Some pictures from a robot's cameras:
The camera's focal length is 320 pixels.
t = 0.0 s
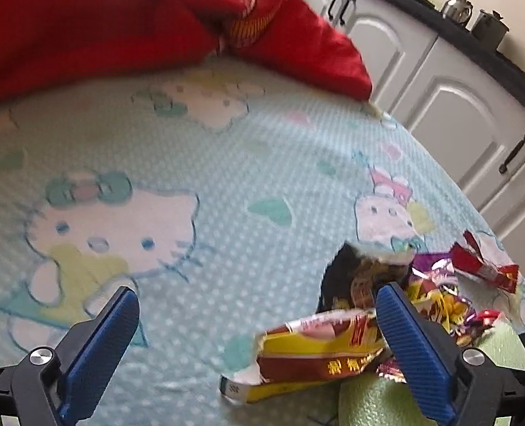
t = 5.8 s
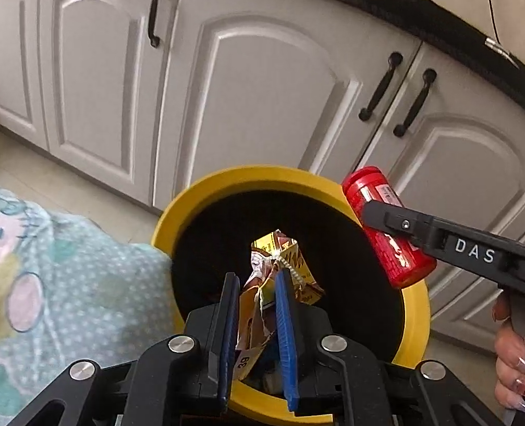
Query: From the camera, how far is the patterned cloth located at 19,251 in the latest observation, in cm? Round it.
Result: 16 cm.
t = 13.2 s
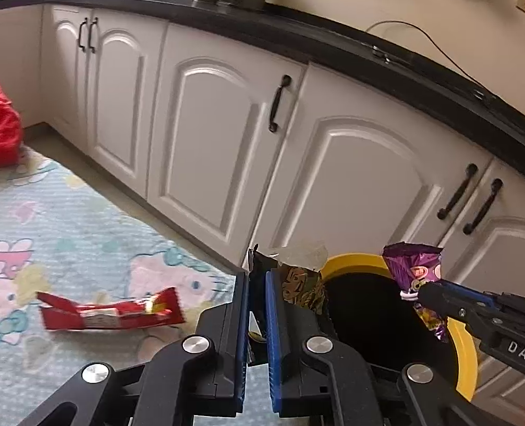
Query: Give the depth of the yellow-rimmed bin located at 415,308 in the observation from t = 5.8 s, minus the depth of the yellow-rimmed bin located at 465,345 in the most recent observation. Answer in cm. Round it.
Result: -7 cm.
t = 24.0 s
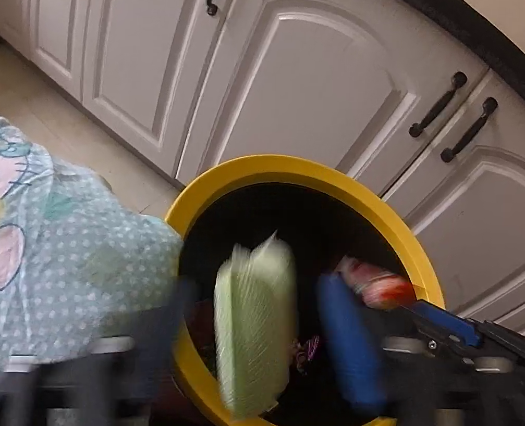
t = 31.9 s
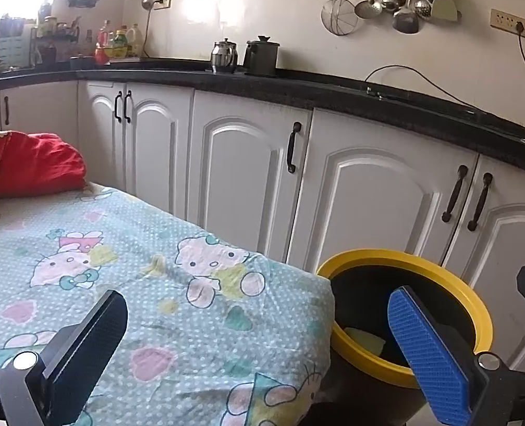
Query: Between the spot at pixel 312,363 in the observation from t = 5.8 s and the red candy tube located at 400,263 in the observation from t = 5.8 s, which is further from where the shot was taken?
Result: The red candy tube located at 400,263 in the observation from t = 5.8 s.
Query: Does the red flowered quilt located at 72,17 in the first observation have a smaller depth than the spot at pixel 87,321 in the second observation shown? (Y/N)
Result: N.
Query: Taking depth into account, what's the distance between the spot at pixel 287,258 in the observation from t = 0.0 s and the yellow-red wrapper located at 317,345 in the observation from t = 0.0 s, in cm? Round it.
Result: 7 cm.
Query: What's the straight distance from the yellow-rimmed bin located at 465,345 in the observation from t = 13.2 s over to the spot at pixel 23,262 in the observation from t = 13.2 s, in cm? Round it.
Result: 53 cm.
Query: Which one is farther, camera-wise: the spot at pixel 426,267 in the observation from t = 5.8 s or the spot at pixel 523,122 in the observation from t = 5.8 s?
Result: The spot at pixel 523,122 in the observation from t = 5.8 s.
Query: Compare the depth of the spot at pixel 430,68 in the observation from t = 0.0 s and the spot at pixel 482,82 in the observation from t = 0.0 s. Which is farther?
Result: The spot at pixel 430,68 in the observation from t = 0.0 s.
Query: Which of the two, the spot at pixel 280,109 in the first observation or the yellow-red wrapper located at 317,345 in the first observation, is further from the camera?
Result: The spot at pixel 280,109 in the first observation.
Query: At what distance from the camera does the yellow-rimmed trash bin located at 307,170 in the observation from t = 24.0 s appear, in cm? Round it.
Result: 33 cm.
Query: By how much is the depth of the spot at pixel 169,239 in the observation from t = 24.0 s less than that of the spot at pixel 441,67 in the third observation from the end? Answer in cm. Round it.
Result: 69 cm.
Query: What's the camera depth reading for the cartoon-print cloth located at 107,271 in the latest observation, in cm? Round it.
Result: 30 cm.
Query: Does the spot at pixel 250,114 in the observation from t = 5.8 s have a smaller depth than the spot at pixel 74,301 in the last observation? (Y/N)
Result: N.
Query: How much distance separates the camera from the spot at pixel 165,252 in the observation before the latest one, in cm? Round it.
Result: 17 cm.
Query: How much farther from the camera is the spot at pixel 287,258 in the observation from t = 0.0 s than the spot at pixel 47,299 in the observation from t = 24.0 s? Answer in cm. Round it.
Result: 7 cm.
